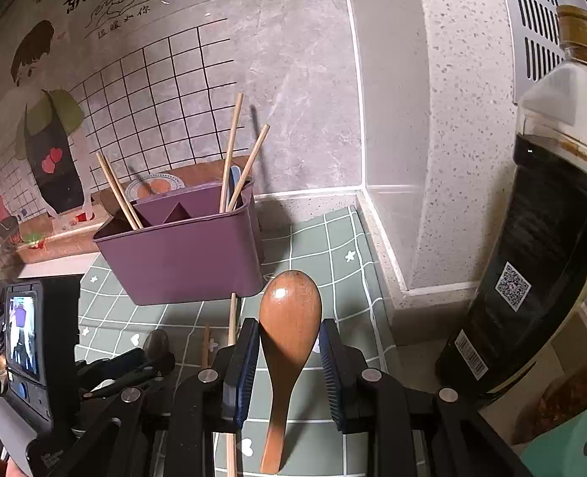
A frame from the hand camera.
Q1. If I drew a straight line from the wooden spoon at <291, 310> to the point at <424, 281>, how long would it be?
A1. 4.9 inches

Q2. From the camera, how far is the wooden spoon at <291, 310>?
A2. 4.6 inches

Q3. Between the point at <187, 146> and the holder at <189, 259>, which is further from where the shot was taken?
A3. the point at <187, 146>

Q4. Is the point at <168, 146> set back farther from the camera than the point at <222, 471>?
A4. yes

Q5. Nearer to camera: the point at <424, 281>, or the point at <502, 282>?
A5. the point at <502, 282>

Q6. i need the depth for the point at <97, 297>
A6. 12.1 inches

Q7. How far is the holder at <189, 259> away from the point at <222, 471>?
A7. 7.8 inches

